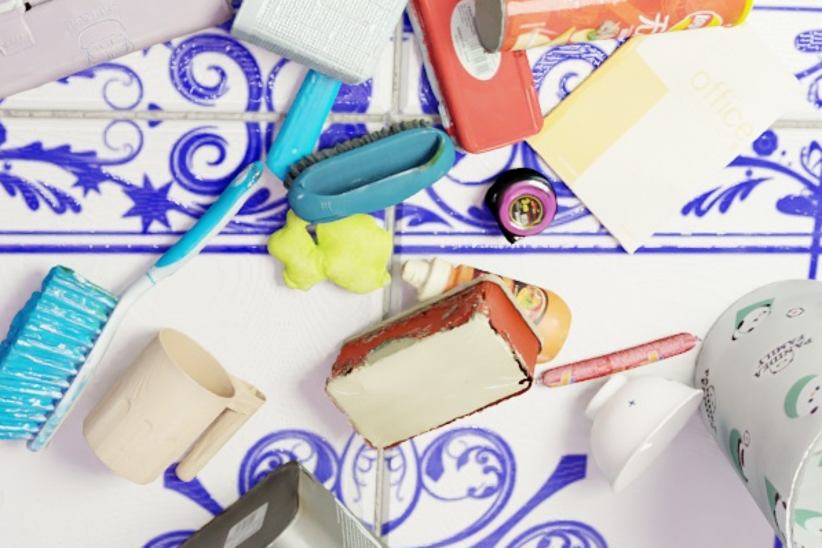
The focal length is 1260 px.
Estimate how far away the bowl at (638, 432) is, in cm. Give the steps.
Edge pixels: (699, 389), (611, 488)
Physical span ≈ 11.6 cm
Apparent span = √((699 − 611)² + (488 − 389)²) = 132 px
Distance from the camera = focal length × physical span ÷ apparent span = 1260 × 11.6 ÷ 132 = 110.7 cm
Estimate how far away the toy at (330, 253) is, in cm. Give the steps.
Edge pixels: (267, 248), (392, 253)
Physical span ≈ 10.5 cm
Apparent span = √((392 − 267)² + (253 − 248)²) = 125 px
Distance from the camera = focal length × physical span ÷ apparent span = 1260 × 10.5 ÷ 125 = 105.8 cm
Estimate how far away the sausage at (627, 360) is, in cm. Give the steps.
Edge pixels: (540, 383), (697, 340)
Physical span ≈ 14.5 cm
Apparent span = √((697 − 540)² + (383 − 340)²) = 163 px
Distance from the camera = focal length × physical span ÷ apparent span = 1260 × 14.5 ÷ 163 = 112.1 cm
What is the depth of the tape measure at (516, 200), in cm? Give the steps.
Edge pixels: (504, 171), (541, 232)
Physical span ≈ 6.0 cm
Apparent span = √((541 − 504)² + (232 − 171)²) = 71 px
Distance from the camera = focal length × physical span ÷ apparent span = 1260 × 6.0 ÷ 71 = 106.5 cm
